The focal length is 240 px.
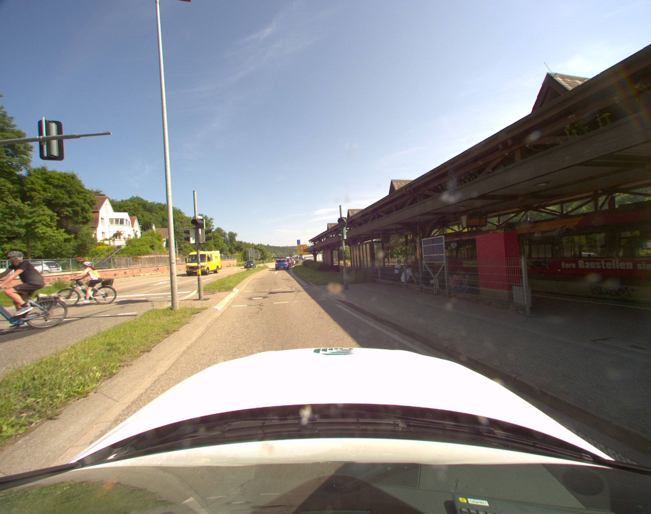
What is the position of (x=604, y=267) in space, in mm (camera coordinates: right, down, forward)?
(12650, 549, 11236)

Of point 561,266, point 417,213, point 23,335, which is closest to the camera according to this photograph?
point 23,335

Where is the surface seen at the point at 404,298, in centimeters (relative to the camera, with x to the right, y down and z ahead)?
(255, 144, 837)

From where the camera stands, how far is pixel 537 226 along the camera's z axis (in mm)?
13994

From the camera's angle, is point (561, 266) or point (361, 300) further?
point (561, 266)

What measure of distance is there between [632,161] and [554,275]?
10037 mm

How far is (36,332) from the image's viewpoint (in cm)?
582

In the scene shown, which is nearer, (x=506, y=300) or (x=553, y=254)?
(x=506, y=300)

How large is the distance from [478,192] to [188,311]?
27.6ft

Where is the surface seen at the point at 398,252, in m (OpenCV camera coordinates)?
(14.20, -0.71, 50.77)

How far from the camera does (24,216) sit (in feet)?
60.2

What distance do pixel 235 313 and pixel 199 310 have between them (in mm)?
990

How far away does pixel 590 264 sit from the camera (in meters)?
11.7

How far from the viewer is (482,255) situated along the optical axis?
7.12 m

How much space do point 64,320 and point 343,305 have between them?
749cm

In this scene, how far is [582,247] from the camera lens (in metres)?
12.4

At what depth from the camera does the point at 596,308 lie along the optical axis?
230 inches

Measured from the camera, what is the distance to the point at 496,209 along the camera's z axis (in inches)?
371

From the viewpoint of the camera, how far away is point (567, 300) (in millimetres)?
6915

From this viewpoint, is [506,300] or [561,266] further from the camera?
[561,266]

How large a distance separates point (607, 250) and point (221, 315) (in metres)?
16.2

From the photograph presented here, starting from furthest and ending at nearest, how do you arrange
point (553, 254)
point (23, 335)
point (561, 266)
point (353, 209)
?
point (353, 209), point (553, 254), point (561, 266), point (23, 335)

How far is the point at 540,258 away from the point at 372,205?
9.93m
